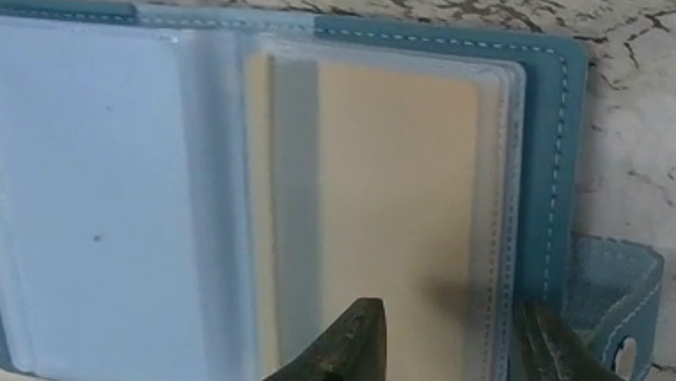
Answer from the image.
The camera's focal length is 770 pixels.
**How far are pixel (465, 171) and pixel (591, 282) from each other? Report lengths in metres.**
About 0.035 metres, straight-line.

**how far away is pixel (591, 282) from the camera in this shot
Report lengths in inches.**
About 5.9 inches.

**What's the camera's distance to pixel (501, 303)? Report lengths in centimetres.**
About 15.4 centimetres.

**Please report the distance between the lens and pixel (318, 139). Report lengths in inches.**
It's roughly 6.5 inches from the lens.

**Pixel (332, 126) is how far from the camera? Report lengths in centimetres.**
Around 16.3 centimetres.

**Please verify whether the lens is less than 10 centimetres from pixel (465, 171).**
no

